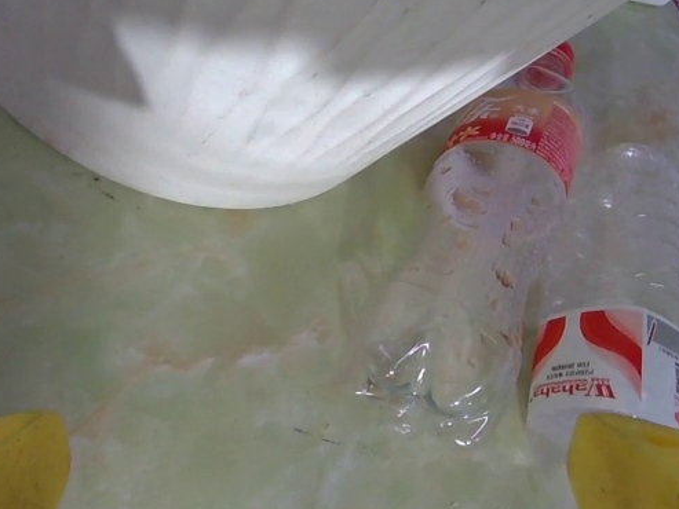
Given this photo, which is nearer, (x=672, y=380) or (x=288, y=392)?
(x=288, y=392)

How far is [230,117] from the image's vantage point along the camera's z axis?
0.145 m

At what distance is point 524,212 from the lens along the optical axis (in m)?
0.235

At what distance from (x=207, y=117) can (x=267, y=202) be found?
7.5cm

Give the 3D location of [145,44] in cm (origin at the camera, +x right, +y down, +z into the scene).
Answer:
(-4.5, -4.9, 12.2)

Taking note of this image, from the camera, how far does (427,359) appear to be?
0.630 feet

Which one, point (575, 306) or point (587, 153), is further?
point (587, 153)

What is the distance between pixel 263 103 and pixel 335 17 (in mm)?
36

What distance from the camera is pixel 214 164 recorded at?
0.170 metres

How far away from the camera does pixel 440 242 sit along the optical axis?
0.713 feet

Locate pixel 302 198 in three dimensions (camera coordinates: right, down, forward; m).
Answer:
(-0.016, -0.024, 0.230)

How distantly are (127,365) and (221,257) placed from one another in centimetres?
5.3

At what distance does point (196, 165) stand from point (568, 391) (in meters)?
0.178

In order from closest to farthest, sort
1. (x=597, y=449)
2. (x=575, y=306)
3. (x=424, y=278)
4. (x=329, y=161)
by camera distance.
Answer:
(x=597, y=449), (x=329, y=161), (x=424, y=278), (x=575, y=306)

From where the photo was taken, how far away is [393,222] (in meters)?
0.262

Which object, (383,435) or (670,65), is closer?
(383,435)

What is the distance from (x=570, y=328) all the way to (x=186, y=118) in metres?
0.192

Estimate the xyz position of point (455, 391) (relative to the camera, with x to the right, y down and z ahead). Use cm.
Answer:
(3.9, 4.7, 18.9)

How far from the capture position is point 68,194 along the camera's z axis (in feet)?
0.609

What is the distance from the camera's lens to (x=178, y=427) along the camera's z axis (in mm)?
182

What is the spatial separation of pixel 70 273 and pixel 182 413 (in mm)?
61

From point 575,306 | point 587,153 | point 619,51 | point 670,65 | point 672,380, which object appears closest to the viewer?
point 672,380

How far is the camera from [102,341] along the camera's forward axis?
0.582 ft
